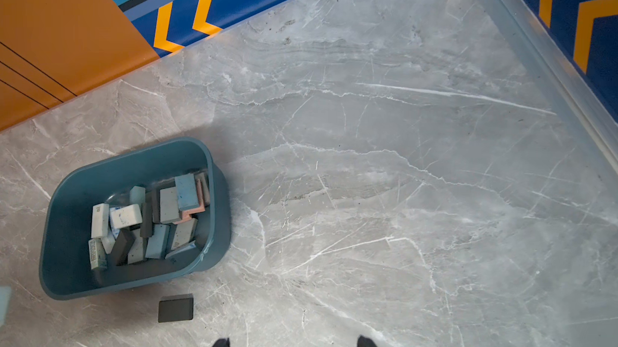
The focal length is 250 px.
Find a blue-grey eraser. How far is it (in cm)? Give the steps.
Position in the image: (186, 188)
Endpoints: (183, 175), (189, 209)
Size in pixels = √((189 - 183)² + (209 - 175)²) = 35 px
Actual size ≈ 4.6 cm
Distance = focal length × actual size / size in pixels = 250 × 4.6 / 35 = 32.9 cm
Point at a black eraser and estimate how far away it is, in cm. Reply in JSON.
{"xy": [176, 305], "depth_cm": 32.3}
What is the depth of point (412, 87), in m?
0.34
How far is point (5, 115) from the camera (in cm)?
52.9
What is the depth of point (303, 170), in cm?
34.3
